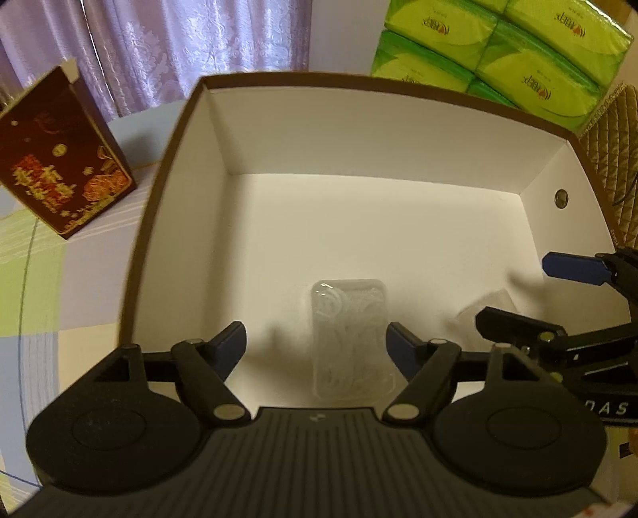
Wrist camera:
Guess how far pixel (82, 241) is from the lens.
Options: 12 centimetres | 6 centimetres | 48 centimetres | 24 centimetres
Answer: 24 centimetres
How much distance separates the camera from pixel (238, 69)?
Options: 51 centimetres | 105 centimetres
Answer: 105 centimetres
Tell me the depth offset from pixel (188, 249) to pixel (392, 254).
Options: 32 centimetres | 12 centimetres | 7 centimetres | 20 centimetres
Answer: 7 centimetres
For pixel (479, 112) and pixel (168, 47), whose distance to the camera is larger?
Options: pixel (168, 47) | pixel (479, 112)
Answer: pixel (168, 47)
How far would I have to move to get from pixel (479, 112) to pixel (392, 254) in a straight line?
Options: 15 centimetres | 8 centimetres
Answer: 15 centimetres
